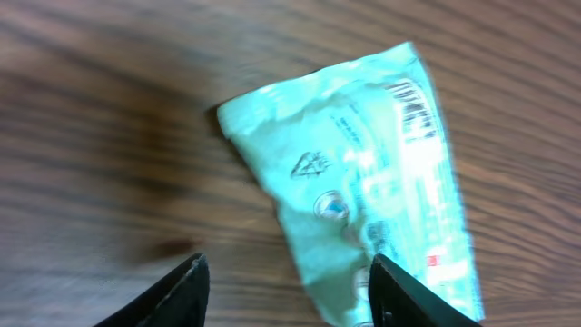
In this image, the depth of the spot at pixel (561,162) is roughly 183 mm.
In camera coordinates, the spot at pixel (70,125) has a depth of 87 mm.
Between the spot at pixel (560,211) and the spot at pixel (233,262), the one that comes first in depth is the spot at pixel (233,262).
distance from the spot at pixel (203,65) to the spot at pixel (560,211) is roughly 236 mm
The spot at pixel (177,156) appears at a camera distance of 100 mm.
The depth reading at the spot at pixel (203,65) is 98 mm.
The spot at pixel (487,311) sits 181 mm from the camera.
